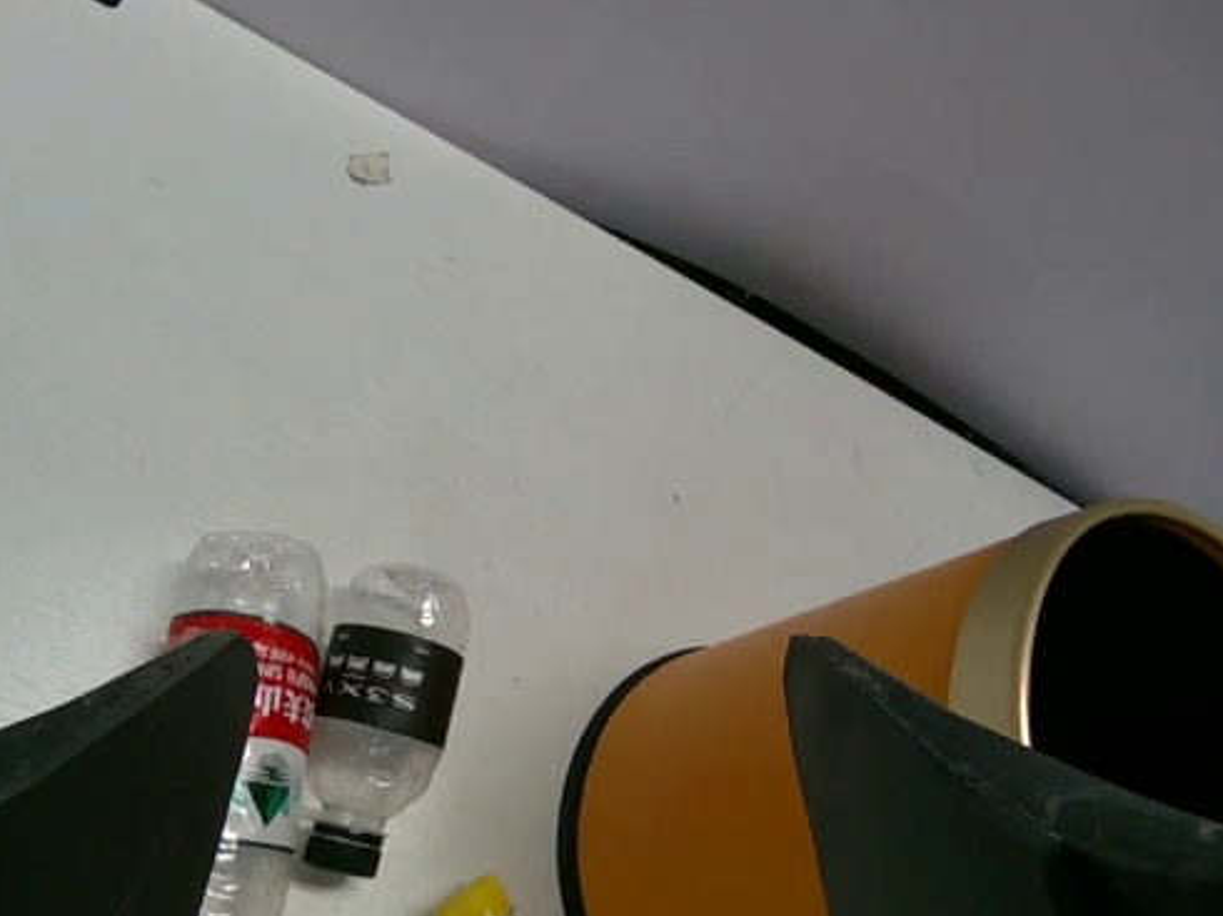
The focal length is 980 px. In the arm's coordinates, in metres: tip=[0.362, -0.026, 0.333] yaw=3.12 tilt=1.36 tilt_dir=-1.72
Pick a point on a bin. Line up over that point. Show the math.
Bin: at (707, 837)
Where the gripper would land: (150, 868)
Error right in the picture ≈ 0.191 m
Error up in the picture ≈ 0.012 m
Picture right, in the arm's axes = (cos(yaw), sin(yaw)) = (cos(3.12), sin(3.12)) = (-1.000, 0.022)
Picture up, in the arm's axes = (-sin(yaw), cos(yaw)) = (-0.022, -1.000)
Move = error right · picture right + error up · picture up = 0.191 · (-1.000, 0.022) + 0.012 · (-0.022, -1.000) = (-0.191, -0.008) m
Target = tip + move = (0.362, -0.026) + (-0.191, -0.008) = (0.171, -0.034) m
Distance to move = √((-0.191)² + (-0.008)²) = 0.191 m
Already lined up (within 0.02 m)? 0.191 ≥ 0.02, so no
